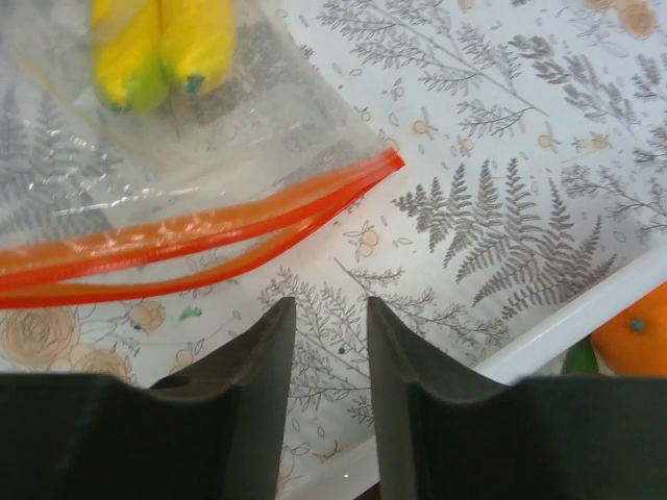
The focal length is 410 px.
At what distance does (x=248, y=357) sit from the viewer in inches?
3.50

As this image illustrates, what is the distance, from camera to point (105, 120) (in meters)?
0.235

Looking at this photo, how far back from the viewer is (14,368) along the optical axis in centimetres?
21.8

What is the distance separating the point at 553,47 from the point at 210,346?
303mm

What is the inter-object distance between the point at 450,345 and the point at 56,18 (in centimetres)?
30.5

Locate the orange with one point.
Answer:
(636, 332)

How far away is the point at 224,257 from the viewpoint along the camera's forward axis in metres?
0.238

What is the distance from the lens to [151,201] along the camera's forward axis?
23.5 centimetres

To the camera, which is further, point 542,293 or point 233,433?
point 542,293

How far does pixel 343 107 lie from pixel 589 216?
18.1 cm

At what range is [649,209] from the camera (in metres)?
0.282

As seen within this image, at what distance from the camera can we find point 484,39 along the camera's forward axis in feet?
0.903

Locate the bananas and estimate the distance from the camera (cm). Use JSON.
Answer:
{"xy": [162, 42], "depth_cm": 20.4}

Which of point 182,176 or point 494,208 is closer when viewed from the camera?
point 182,176

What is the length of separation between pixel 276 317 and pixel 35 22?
9.69 inches

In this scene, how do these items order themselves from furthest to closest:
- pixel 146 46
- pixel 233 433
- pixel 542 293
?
pixel 542 293
pixel 146 46
pixel 233 433

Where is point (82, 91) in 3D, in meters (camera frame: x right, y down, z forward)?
(-0.146, -0.095, 0.235)

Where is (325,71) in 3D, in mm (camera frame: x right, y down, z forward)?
(-5, -116, 257)

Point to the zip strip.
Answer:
(208, 234)

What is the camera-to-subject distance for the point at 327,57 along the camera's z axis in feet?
0.847
